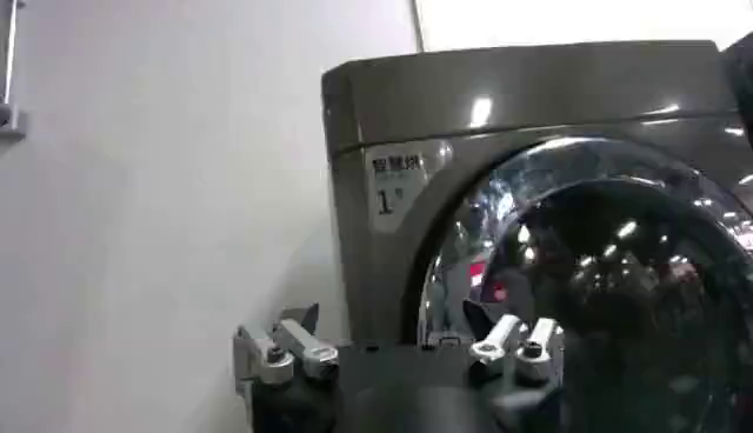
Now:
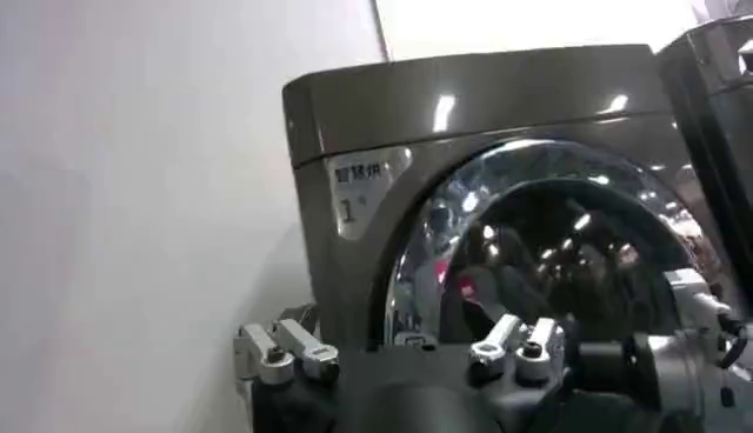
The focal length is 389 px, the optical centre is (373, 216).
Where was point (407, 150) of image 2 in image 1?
[447, 143]
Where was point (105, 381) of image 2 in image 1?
[131, 365]
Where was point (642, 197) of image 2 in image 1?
[699, 204]
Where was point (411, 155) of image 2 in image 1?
[450, 149]
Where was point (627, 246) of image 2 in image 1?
[677, 257]
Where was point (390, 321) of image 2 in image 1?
[423, 322]
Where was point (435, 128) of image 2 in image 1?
[478, 122]
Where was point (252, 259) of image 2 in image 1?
[279, 253]
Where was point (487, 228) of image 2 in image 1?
[524, 230]
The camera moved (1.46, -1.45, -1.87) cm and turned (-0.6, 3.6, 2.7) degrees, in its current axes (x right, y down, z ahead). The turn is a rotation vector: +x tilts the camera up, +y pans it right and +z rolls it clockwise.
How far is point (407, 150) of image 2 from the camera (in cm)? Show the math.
In image 1: (447, 143)
Lens distortion: small
Corrected for the turn = (447, 143) rotated by (0.6, -3.6, -2.7) degrees = (419, 137)
Parallax in y = 137 − 150 = -13 px
Pixels from centre = 137 − 216 = -79 px
Depth = (focal length × move down − pixels from centre × move ahead) / parallax = (389 × (-1.45) − (-79) × (-1.87)) / (-13) = (-564.05 − 147.73) / (-13) = -711.78 / (-13) = 54.8 cm
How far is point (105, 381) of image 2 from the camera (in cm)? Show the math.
In image 1: (131, 365)
Lens distortion: small
Corrected for the turn = (131, 365) rotated by (0.6, -3.6, -2.7) degrees = (104, 379)
Parallax in y = 379 − 381 = -2 px, too small to triangulate
Depth by eye ≈ 96.4 cm
